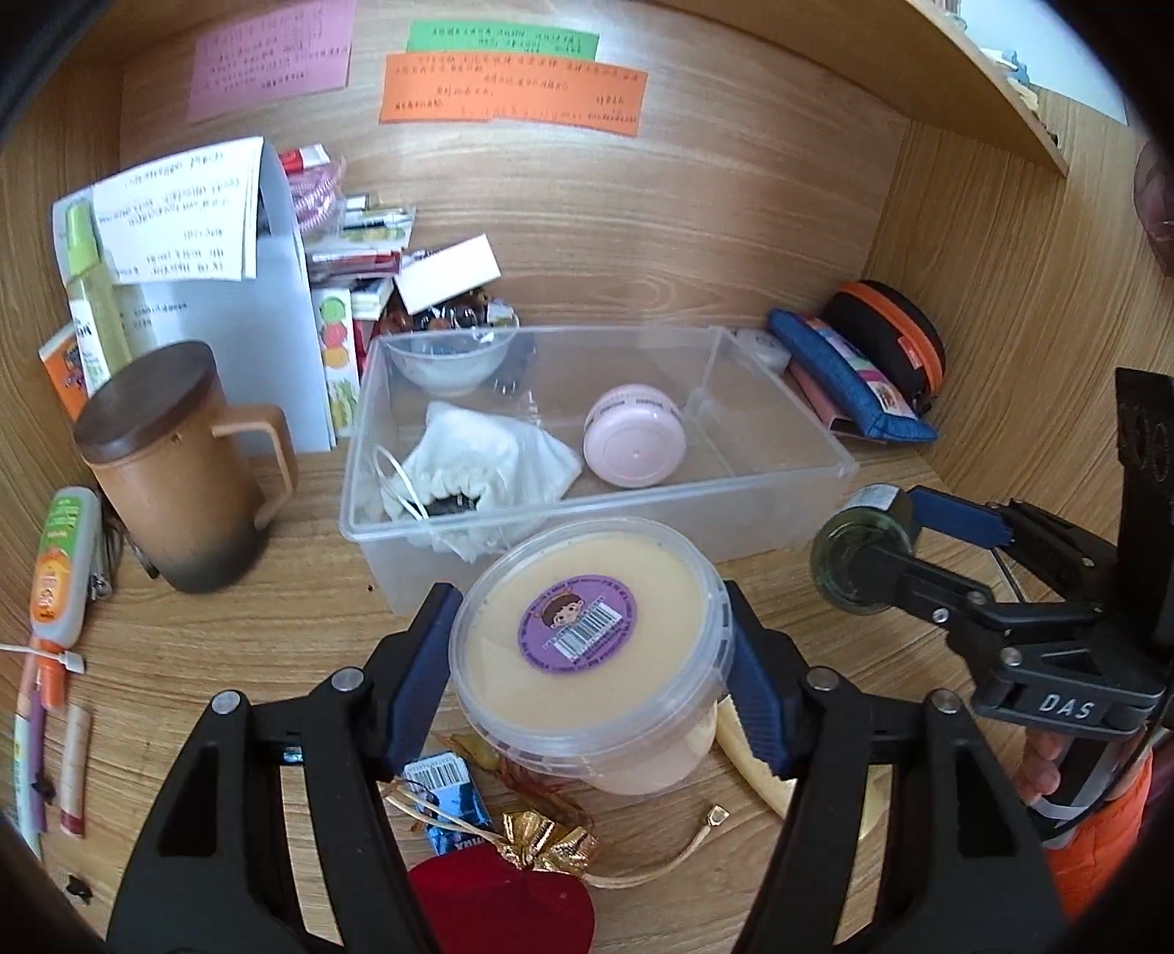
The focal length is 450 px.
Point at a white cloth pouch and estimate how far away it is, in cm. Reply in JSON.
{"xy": [491, 461], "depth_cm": 21.7}
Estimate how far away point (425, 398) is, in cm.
30.6
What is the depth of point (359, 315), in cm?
25.1
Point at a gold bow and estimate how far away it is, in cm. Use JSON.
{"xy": [547, 843], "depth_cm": 12.0}
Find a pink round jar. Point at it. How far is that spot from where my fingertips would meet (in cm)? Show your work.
Where the fingertips would meet: at (586, 592), depth ≈ 13.1 cm
Pink round jar: at (634, 448), depth ≈ 26.0 cm
Forward = object depth - fingertip depth = 26.0 - 13.1 = 12.9 cm
Right of the fingertips ≈ 2.7 cm
Down from the fingertips ≈ -5.0 cm
Total distance = √(forward² + right² + down²) = √(12.9² + 2.7² + (-5.0)²) = 14.1 cm
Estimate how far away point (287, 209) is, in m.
0.165
